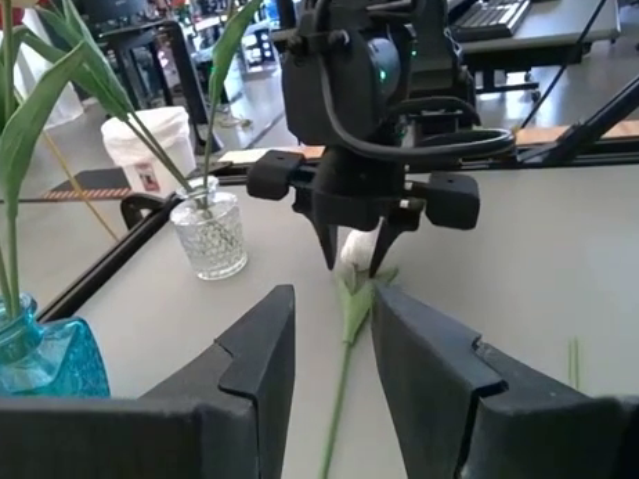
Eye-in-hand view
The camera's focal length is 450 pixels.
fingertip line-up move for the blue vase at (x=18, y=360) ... left 172 mm and down 105 mm
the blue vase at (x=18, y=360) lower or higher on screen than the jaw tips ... lower
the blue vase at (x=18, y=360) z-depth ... 263 mm
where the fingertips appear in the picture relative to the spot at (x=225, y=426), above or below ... above
